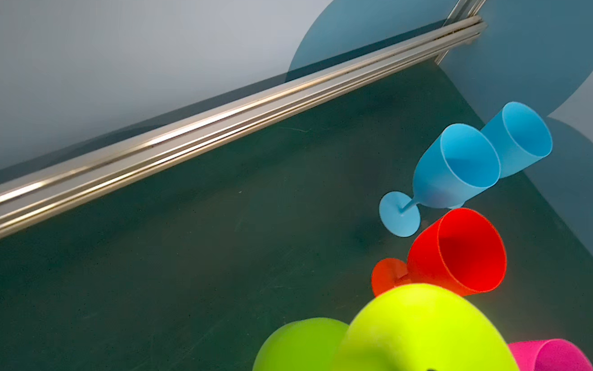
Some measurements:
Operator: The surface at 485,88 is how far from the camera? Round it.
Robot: I'd say 66 centimeters.
